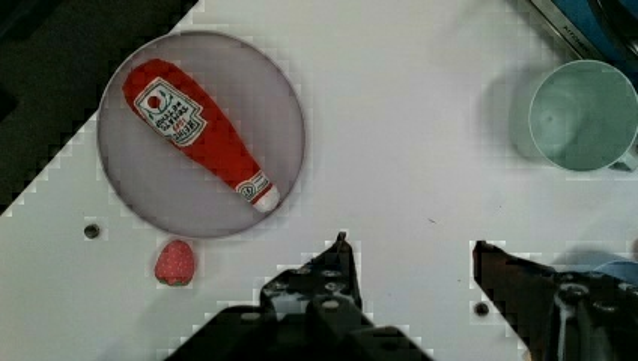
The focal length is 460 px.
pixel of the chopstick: Not visible.
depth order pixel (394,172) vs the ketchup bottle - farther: Pixel (394,172).
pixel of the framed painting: Not in frame.
